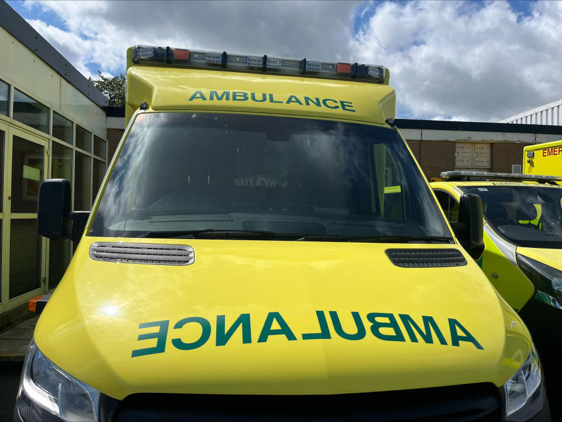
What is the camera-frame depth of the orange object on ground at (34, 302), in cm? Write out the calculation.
Opposite edges: (42, 294), (32, 312)
Real size across the line of sight ~ 16.3 cm
Size in pixels = sqrt((42 - 32)**2 + (312 - 294)**2) = 21 px
Focal length ~ 450 px
Depth = focal length * real size / size in pixels = 450 * 16.3 / 21 = 349.3 cm
